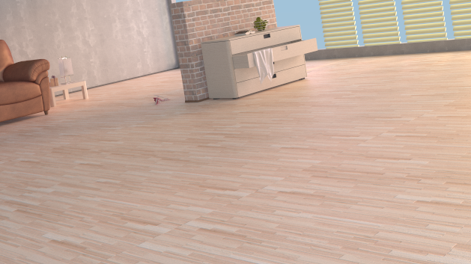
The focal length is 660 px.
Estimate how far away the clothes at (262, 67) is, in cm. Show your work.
Endpoints: (256, 50), (262, 83)
Real size ≈ 33.3 cm
Apparent size = √((262 - 256)² + (83 - 50)²) = 34 px
Depth = focal length × real size / apparent size = 660 × 33.3 / 34 = 646.4 cm
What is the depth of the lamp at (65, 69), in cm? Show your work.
Endpoints: (64, 57), (67, 83)
Real size ≈ 35.3 cm
Apparent size = √((67 - 64)² + (83 - 57)²) = 26 px
Depth = focal length × real size / apparent size = 660 × 35.3 / 26 = 896.1 cm
